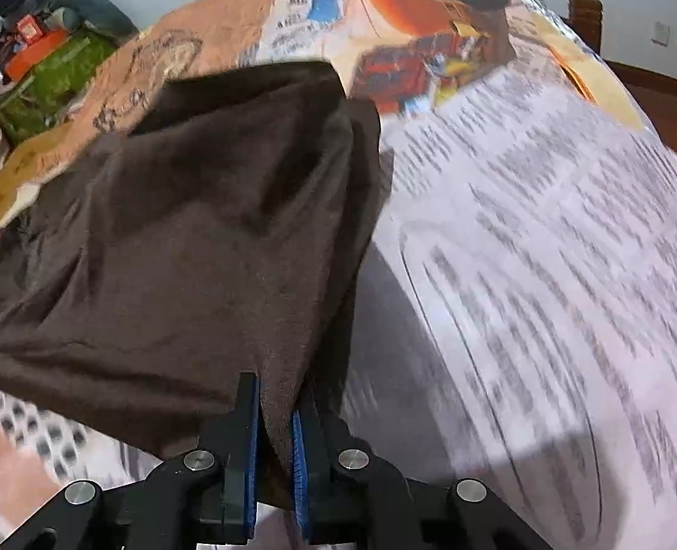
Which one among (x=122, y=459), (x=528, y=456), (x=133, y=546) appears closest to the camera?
(x=133, y=546)

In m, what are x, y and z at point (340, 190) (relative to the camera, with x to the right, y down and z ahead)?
(0.002, -0.033, 0.147)

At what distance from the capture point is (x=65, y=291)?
6.74 inches

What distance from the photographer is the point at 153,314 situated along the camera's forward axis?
0.491 feet

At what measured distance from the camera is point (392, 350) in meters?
0.126

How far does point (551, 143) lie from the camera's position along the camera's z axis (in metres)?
0.152

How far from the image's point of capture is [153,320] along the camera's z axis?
0.148 meters

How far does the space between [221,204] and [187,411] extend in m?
0.094

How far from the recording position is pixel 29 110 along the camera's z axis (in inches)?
41.37

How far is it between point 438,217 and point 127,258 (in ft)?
0.480

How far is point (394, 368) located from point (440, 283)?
3.3 cm

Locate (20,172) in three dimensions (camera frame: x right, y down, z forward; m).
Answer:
(-0.659, -0.237, 0.574)

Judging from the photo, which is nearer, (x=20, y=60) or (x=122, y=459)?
(x=122, y=459)

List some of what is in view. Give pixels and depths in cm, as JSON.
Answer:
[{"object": "printed bedspread", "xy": [557, 256], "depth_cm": 12.2}]

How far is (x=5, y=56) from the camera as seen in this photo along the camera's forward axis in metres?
0.935

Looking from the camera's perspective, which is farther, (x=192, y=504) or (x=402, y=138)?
(x=402, y=138)

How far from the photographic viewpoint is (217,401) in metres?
0.120

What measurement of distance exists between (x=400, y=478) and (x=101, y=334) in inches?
5.84
